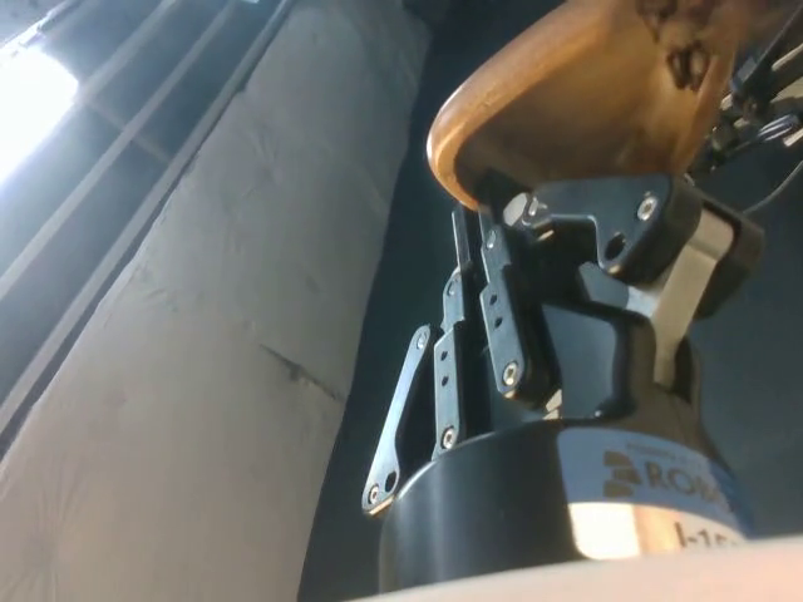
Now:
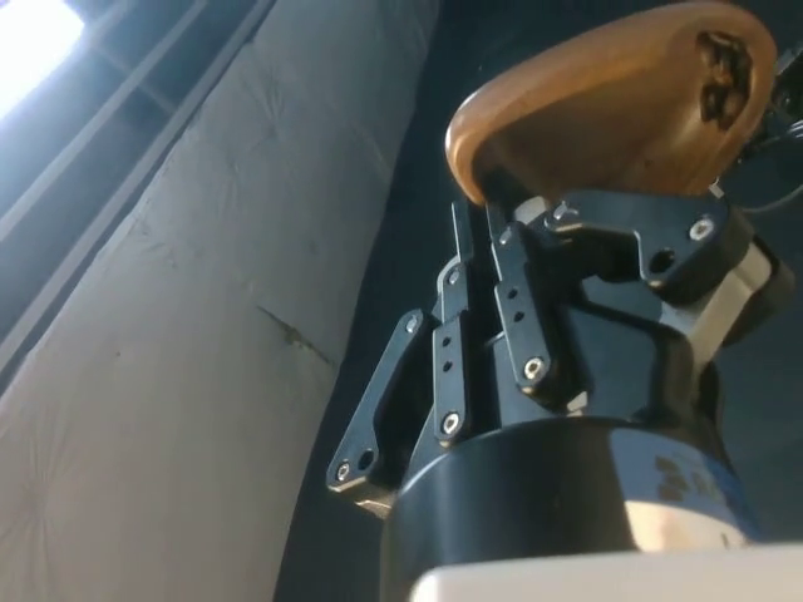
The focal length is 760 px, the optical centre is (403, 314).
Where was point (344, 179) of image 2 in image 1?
[341, 217]
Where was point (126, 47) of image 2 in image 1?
[120, 102]
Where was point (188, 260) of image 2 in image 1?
[189, 304]
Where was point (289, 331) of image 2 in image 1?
[294, 368]
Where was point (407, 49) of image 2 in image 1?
[397, 88]
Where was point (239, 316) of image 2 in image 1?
[242, 357]
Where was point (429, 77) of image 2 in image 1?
[420, 113]
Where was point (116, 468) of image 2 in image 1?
[125, 515]
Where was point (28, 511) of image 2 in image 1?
[38, 563]
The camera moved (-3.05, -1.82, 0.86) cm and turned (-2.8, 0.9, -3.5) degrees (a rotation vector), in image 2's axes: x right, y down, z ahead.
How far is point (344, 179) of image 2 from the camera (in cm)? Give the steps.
Match in image 1: (341, 217)
Lens distortion: small
Without the rotation = (341, 217) rotated by (2.8, -0.9, 3.5) degrees = (336, 175)
Parallax in x = 336 - 344 = -8 px, too small to triangulate
Depth by eye ≈ 278.7 cm
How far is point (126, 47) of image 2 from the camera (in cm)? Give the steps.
Match in image 1: (120, 102)
Lens distortion: small
Without the rotation = (120, 102) rotated by (2.8, -0.9, 3.5) degrees = (117, 42)
Parallax in x = 117 - 126 = -9 px, too small to triangulate
Depth by eye ≈ 228.6 cm
